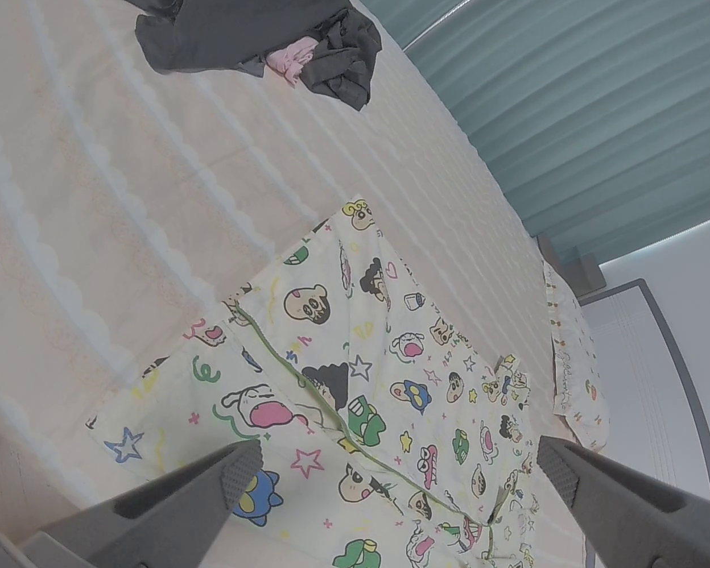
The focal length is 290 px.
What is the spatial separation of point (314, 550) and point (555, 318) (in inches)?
42.10

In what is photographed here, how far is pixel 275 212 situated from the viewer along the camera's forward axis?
11.82 inches

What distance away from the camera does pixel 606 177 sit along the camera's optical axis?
3.946 feet

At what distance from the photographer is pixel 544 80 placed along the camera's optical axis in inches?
42.79

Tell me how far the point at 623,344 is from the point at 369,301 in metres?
1.346

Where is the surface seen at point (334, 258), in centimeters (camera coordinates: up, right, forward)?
(2.7, -2.2, 31.3)

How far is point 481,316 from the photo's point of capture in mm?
531

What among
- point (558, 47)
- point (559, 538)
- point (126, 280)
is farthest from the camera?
point (558, 47)

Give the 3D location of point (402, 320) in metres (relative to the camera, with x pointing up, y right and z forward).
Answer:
(-0.045, 0.059, 0.363)

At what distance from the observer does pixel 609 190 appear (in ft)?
4.046

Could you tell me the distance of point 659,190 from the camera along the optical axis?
3.519 ft

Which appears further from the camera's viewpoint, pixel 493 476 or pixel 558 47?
pixel 558 47

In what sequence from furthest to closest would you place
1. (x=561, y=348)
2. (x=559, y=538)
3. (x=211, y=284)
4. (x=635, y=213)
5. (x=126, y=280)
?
(x=635, y=213) > (x=561, y=348) > (x=559, y=538) > (x=211, y=284) > (x=126, y=280)

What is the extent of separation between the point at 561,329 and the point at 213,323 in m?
1.062

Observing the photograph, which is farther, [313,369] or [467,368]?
[467,368]

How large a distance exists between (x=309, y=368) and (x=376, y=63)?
2.846 ft

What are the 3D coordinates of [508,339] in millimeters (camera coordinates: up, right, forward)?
(-121, 337, 589)

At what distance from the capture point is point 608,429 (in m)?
0.713

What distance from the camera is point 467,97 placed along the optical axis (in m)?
1.309

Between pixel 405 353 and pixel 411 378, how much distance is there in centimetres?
3.1

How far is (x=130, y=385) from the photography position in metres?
0.161

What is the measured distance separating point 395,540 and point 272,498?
0.139 meters

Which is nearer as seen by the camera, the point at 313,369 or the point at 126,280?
the point at 126,280
